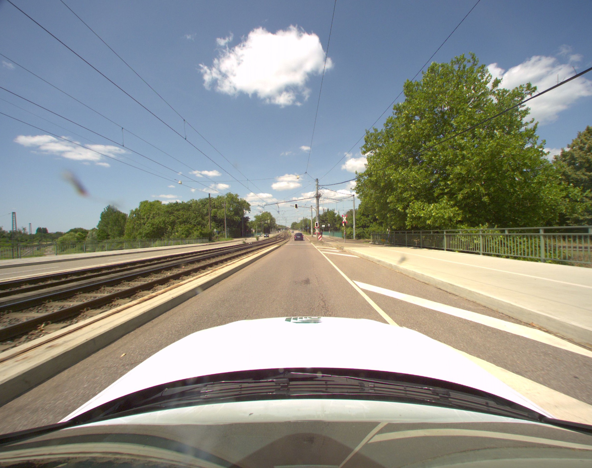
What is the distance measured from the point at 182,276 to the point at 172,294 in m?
2.70

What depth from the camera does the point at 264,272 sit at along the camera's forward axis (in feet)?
29.6

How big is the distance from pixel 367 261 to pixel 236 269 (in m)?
6.85

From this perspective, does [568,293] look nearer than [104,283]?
Yes

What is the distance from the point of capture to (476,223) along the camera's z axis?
1626 centimetres

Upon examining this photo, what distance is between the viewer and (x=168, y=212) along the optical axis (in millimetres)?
54005

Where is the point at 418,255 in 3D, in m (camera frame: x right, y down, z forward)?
(6.00, 1.15, 11.21)

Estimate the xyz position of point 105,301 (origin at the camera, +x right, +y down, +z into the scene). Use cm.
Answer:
(-412, 144, 469)

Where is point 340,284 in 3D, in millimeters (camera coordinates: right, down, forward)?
(1212, 1526, 6643)

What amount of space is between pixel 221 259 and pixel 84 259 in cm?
1265

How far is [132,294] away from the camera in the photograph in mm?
5302

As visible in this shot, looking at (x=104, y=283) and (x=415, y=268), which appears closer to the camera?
(x=104, y=283)

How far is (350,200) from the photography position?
4234cm

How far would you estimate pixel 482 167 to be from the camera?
1293 centimetres

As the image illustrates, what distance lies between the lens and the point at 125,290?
5964 millimetres

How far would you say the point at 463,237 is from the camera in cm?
1206

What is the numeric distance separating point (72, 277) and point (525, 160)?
21.1 m

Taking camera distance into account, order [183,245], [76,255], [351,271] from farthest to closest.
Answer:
[183,245], [76,255], [351,271]

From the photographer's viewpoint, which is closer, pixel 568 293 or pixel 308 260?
pixel 568 293

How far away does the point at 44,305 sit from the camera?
187 inches

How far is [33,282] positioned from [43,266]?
8.24m

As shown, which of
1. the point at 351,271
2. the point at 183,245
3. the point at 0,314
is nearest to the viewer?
the point at 0,314

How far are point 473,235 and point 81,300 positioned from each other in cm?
1655
